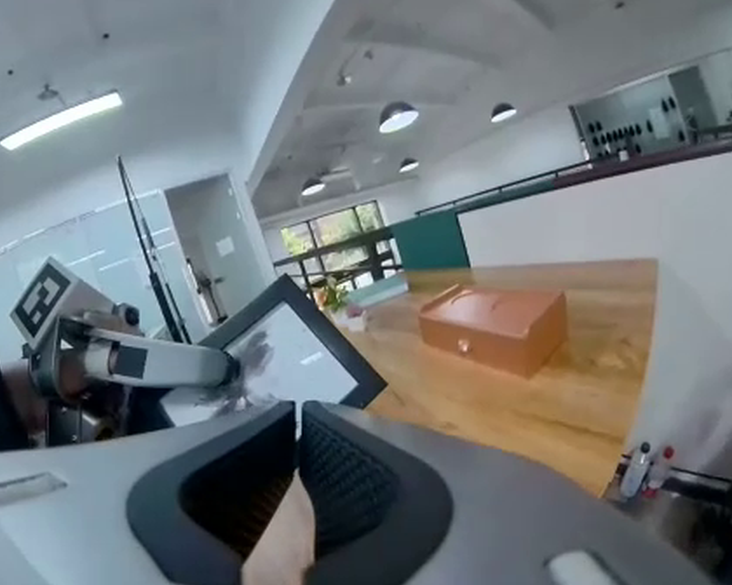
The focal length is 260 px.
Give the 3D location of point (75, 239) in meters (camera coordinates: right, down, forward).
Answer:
(-3.397, -0.608, 1.905)

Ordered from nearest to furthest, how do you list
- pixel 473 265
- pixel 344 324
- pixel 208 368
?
1. pixel 208 368
2. pixel 344 324
3. pixel 473 265

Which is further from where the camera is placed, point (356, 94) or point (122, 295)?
point (356, 94)

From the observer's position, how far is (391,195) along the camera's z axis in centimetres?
622.7

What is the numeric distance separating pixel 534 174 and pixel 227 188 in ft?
19.200

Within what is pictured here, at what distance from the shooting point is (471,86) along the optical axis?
4688 mm

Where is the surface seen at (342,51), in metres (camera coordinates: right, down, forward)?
(-0.139, -3.158, 2.703)

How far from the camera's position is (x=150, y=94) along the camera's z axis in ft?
6.315

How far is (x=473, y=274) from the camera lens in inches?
35.91

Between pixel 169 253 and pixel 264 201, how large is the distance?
267.4 cm

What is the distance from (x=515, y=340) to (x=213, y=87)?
3.978 meters

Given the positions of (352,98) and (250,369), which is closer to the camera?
(250,369)

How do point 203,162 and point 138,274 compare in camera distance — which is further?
point 203,162

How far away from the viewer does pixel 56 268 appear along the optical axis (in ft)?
0.354

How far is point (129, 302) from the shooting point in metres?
2.332

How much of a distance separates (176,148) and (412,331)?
360.7 cm

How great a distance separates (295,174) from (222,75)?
2.818 meters

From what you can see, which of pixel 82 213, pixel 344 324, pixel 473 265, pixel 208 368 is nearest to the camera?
pixel 208 368

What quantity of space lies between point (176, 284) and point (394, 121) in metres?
3.388

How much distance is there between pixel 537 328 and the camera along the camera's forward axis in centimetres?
37.5

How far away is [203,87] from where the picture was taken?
2.325 meters

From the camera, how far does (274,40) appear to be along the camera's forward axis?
139.5cm

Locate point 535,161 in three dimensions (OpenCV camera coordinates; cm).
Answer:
(362.1, -259.8, 486.4)
